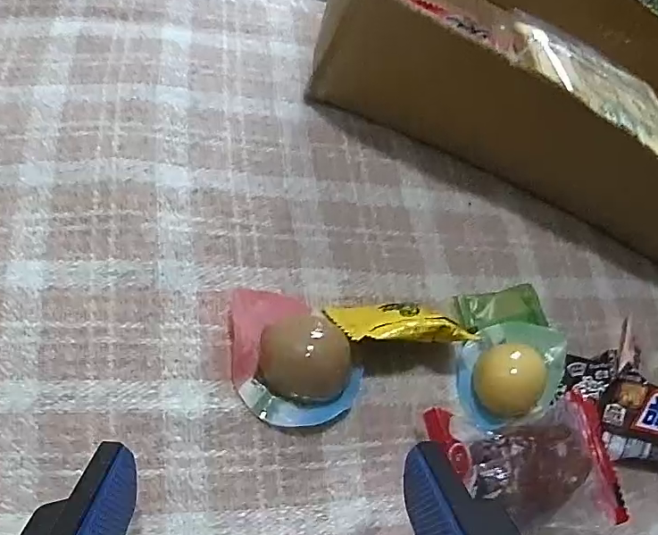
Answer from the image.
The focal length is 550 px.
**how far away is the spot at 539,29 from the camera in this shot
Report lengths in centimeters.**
25.5

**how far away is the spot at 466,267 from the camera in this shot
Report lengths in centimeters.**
21.2

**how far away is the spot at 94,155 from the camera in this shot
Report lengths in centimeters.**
17.5

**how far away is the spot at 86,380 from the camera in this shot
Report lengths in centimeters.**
14.3

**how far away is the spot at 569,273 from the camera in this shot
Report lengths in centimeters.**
23.4

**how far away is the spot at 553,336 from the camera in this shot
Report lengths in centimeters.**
20.1

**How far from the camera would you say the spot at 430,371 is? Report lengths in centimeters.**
18.6

